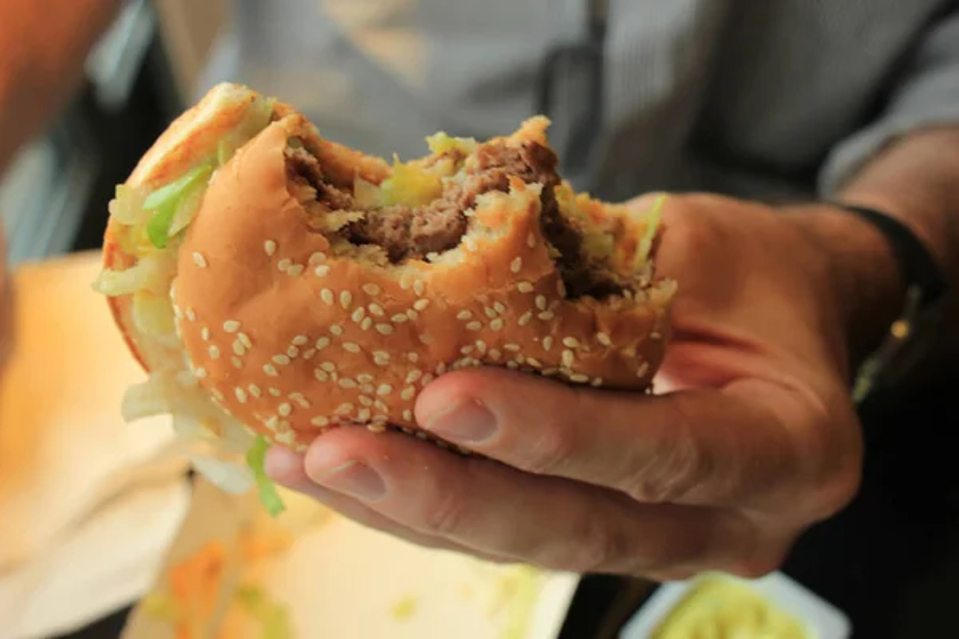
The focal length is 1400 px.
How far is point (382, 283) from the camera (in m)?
0.262
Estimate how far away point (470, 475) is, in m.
0.290
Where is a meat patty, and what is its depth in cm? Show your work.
Position in the image: (453, 205)
Opposite edges: (293, 182), (580, 234)
Apparent span = sqrt((580 - 293)^2 + (234 - 182)^2) = 292 px
Actual span: about 5.7 cm
Depth = focal length * actual span / apparent span = 1400 * 5.7 / 292 = 27.3 cm
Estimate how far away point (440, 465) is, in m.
0.285
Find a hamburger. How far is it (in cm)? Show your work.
Position in the image: (363, 275)
Opposite edges: (95, 285), (665, 280)
Apparent span = sqrt((665 - 95)^2 + (285 - 280)^2) = 570 px
Actual span: about 11.0 cm
Depth = focal length * actual span / apparent span = 1400 * 11.0 / 570 = 27.0 cm
